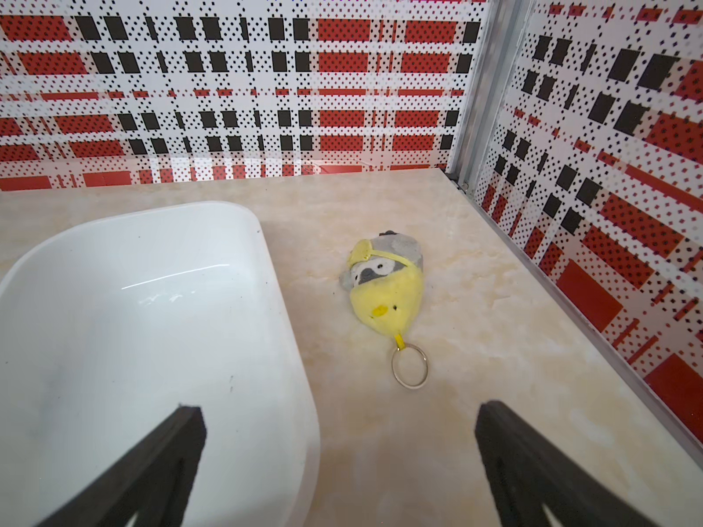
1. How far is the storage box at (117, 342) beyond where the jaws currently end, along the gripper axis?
119 mm
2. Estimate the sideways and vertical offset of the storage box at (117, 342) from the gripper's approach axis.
left 176 mm / down 73 mm
